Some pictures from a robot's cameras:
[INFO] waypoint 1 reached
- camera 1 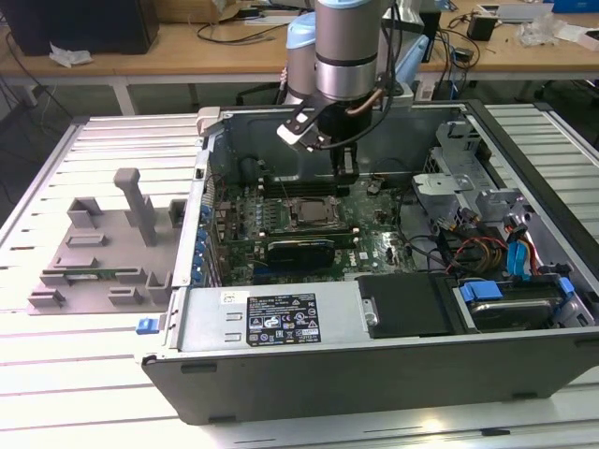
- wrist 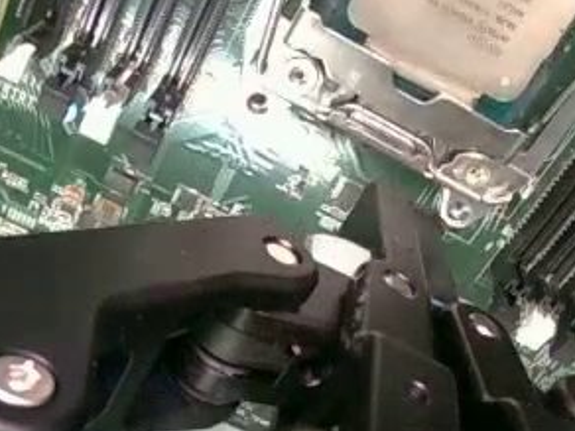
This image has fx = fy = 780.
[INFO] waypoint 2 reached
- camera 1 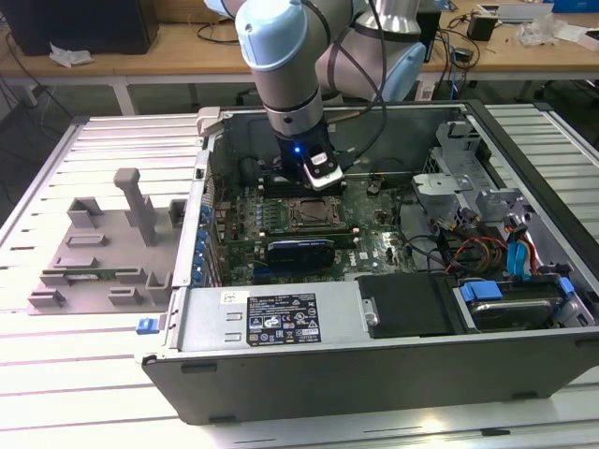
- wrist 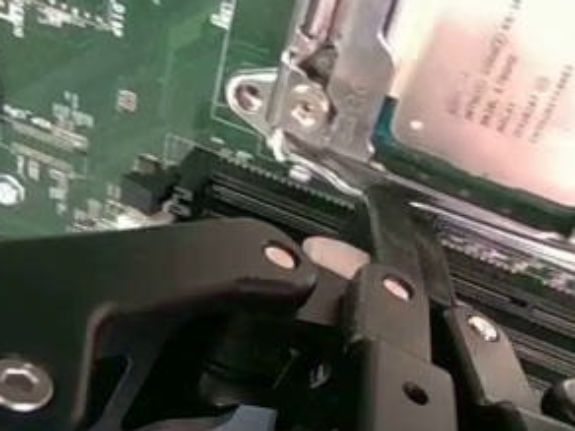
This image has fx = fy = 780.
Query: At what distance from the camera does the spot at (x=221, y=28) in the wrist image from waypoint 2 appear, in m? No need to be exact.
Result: About 0.15m.
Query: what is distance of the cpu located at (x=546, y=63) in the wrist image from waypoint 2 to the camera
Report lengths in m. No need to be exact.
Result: About 0.13m.
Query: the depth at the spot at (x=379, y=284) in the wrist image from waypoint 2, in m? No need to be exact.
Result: About 0.12m.
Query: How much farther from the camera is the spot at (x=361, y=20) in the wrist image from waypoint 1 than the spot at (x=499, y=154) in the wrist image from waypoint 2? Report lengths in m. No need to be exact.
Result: 0.03m.
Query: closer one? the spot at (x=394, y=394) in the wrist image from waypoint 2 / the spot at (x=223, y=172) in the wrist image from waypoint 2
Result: The spot at (x=394, y=394) in the wrist image from waypoint 2.
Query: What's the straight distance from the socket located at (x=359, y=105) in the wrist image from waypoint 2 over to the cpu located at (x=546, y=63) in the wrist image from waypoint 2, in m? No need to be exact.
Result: About 0.03m.
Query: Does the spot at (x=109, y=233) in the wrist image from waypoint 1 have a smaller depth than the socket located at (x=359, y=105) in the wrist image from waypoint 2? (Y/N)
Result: Y.
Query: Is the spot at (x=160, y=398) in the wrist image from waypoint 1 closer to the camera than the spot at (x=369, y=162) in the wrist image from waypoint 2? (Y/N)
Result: Y.
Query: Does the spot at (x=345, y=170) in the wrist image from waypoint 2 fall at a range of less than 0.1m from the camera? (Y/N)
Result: N.
